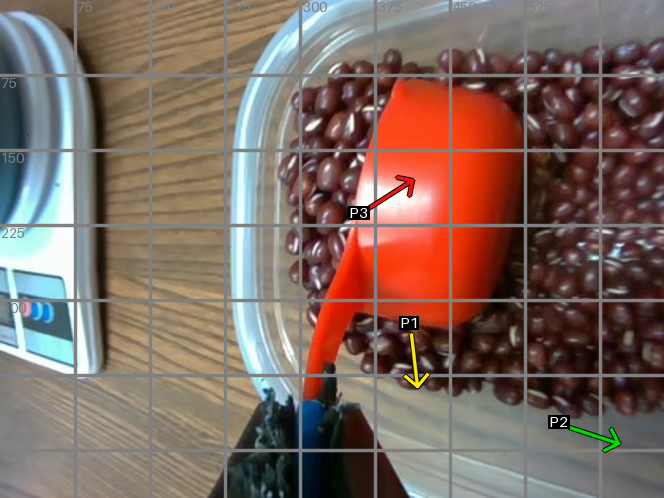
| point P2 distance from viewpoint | 15 centimeters |
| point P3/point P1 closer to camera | point P3 |
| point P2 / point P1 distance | 6 centimeters |
